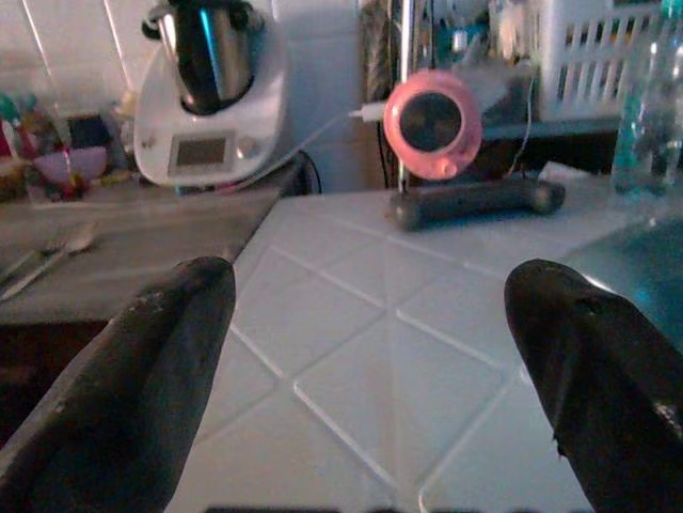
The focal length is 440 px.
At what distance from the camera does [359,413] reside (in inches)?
9.57

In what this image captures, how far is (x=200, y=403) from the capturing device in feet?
0.261

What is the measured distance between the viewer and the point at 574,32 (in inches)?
21.72

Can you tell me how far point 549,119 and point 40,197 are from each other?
2.930ft

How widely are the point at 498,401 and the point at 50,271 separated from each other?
484 millimetres

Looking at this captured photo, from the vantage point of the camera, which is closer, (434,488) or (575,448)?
(575,448)

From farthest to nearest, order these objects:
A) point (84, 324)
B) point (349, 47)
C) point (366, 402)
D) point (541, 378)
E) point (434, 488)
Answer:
point (349, 47) > point (84, 324) > point (366, 402) > point (434, 488) > point (541, 378)

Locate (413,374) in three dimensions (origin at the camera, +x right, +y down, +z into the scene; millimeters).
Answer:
(43, 73, 269)

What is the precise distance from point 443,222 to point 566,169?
0.871ft

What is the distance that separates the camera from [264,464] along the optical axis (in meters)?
0.216

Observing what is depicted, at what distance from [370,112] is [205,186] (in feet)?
1.019

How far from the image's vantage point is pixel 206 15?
2.179 ft

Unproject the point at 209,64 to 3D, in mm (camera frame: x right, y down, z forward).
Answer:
(-226, -324, 707)

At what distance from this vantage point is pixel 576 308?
2.89 inches

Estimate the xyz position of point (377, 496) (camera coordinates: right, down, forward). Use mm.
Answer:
(15, 110, 196)

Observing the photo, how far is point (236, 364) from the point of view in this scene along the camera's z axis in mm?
294

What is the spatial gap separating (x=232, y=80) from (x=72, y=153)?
38.2 centimetres

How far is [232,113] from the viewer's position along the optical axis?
29.01 inches

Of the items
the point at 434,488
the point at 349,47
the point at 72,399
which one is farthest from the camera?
the point at 349,47

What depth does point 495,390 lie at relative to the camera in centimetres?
25.1

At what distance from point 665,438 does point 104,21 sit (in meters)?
1.136

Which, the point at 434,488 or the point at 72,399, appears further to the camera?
the point at 434,488

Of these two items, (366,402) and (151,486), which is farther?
(366,402)
